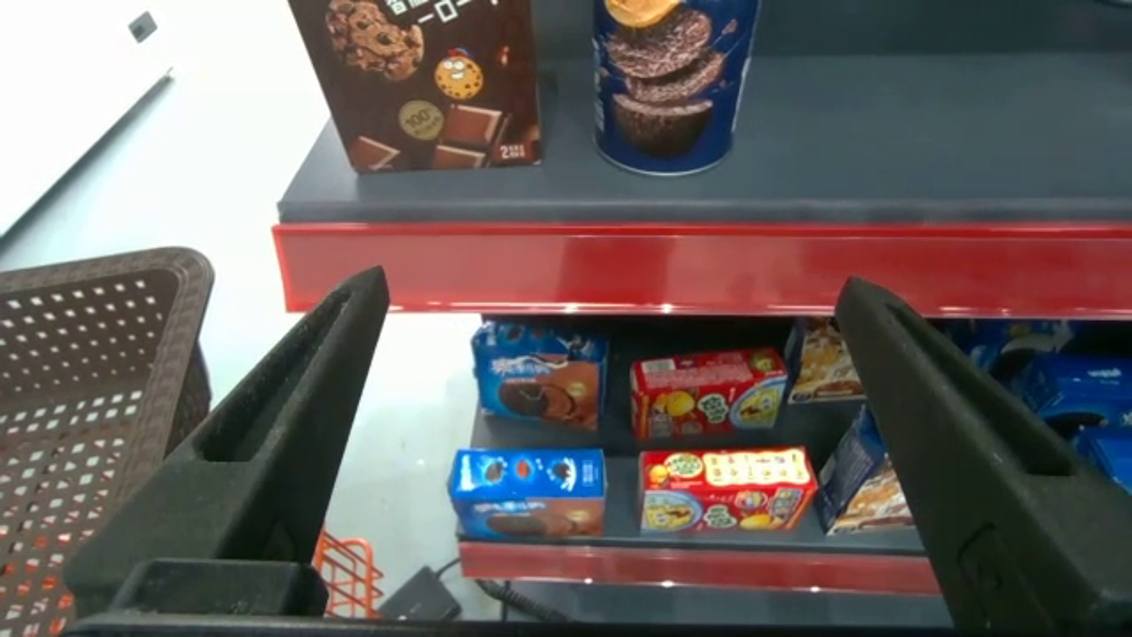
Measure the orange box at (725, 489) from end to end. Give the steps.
Real size ≈ 14.0 cm
Endpoints: (643, 492), (816, 487)
Size in the image = √((816 − 643)² + (492 − 487)²) = 173 px
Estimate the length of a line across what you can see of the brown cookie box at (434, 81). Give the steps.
Real size ≈ 8.3 cm
Endpoints: (322, 86), (534, 77)
Size in the image = √((534 − 322)² + (86 − 77)²) = 212 px
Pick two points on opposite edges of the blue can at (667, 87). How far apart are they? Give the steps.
Real size ≈ 5.6 cm
Endpoints: (596, 87), (741, 87)
Size in the image = 741 − 596 = 145 px
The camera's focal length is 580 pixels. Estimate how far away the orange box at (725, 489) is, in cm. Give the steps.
Depth = focal length × real size ÷ size in the image = 580 × 14.0 ÷ 173 = 46.9 cm
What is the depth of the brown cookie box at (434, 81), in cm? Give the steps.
Depth = focal length × real size ÷ size in the image = 580 × 8.3 ÷ 212 = 22.7 cm
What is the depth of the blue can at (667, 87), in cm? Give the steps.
Depth = focal length × real size ÷ size in the image = 580 × 5.6 ÷ 145 = 22.4 cm
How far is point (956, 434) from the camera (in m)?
0.088
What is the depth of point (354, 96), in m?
0.227
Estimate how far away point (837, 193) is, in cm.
23.3
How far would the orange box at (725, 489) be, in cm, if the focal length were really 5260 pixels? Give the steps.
Depth = focal length × real size ÷ size in the image = 5260 × 14.0 ÷ 173 = 425.7 cm
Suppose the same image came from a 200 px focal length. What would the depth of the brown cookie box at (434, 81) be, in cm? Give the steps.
Depth = focal length × real size ÷ size in the image = 200 × 8.3 ÷ 212 = 7.8 cm
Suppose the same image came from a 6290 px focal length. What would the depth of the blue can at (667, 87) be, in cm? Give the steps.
Depth = focal length × real size ÷ size in the image = 6290 × 5.6 ÷ 145 = 242.9 cm
